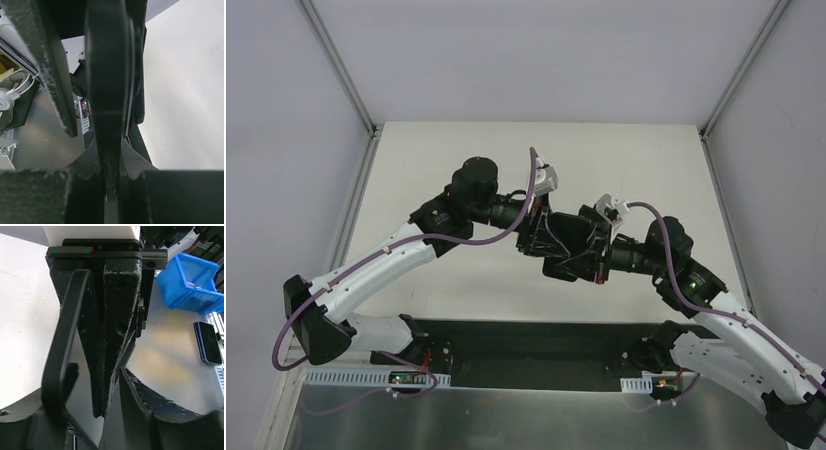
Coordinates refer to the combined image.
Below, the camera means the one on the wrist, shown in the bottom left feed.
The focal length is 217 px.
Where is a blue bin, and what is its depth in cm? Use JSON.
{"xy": [195, 280], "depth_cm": 81.1}
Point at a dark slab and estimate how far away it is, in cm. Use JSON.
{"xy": [207, 342], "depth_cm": 70.5}
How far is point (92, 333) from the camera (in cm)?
15.0
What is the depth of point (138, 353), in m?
0.591
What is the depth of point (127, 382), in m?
0.110
